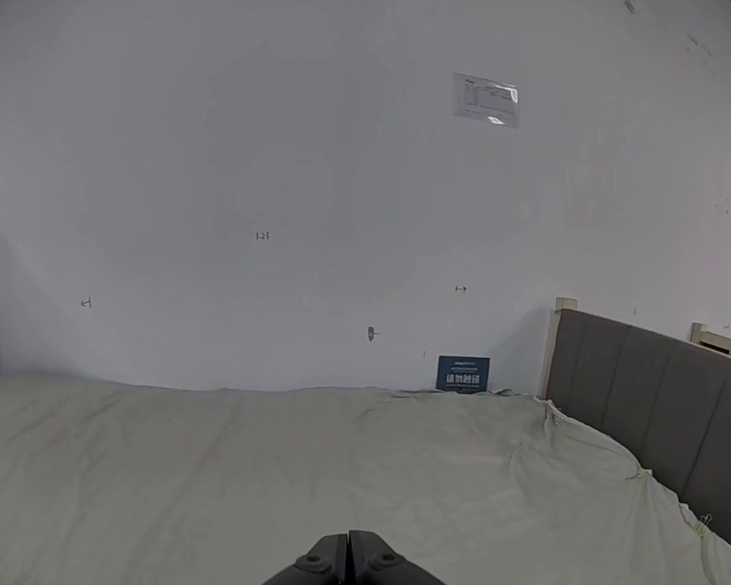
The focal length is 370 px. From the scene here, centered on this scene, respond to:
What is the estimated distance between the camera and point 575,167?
44.86 inches

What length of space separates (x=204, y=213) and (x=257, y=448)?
0.735m

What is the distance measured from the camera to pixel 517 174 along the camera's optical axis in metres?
1.130

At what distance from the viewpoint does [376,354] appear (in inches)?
44.73

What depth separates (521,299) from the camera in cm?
116.0

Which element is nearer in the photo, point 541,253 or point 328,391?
point 328,391

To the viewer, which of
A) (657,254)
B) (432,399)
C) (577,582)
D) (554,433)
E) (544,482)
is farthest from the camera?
(657,254)

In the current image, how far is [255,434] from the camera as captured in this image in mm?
741

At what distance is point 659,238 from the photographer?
1.179 metres

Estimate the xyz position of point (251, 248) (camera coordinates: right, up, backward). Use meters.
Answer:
(-0.337, 0.140, -1.087)

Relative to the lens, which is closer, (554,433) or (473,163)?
(554,433)

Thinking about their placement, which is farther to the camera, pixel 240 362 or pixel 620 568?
pixel 240 362

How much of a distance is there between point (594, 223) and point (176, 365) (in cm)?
149.8

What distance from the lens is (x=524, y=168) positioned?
113.1 centimetres

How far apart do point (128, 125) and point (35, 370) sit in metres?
0.966

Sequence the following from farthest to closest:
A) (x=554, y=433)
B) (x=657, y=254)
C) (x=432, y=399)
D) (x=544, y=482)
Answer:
(x=657, y=254), (x=432, y=399), (x=554, y=433), (x=544, y=482)

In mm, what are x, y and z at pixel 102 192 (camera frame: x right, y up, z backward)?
(-860, 382, -1031)

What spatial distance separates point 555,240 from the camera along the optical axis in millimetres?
1154

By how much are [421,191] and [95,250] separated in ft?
3.514

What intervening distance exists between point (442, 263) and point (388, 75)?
0.629 meters

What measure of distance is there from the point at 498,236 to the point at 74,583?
1291 millimetres

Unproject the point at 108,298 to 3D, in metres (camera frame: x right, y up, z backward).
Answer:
(-0.851, 0.022, -1.056)

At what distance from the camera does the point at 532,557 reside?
15.22 inches
